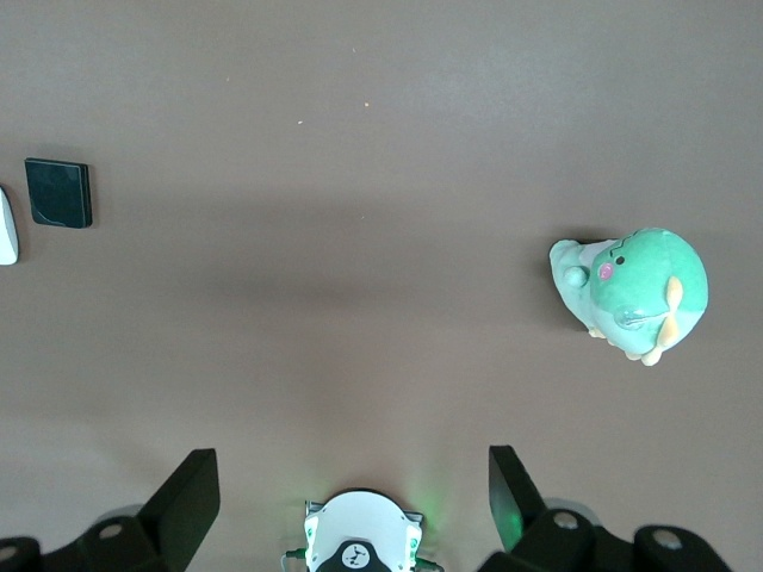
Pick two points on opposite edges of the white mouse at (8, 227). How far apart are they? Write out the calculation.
True size ≈ 8.5 cm
Opposite edges: (8, 203), (8, 265)
Size in pixels = 265 - 203 = 62 px
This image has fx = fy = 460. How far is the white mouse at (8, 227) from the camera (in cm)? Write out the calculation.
Depth = focal length × true size / size in pixels = 460 × 8.5 / 62 = 63.1 cm
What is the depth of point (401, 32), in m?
0.520
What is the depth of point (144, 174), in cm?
59.0
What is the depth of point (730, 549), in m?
0.712
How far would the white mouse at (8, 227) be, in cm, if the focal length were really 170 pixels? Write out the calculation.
Depth = focal length × true size / size in pixels = 170 × 8.5 / 62 = 23.3 cm
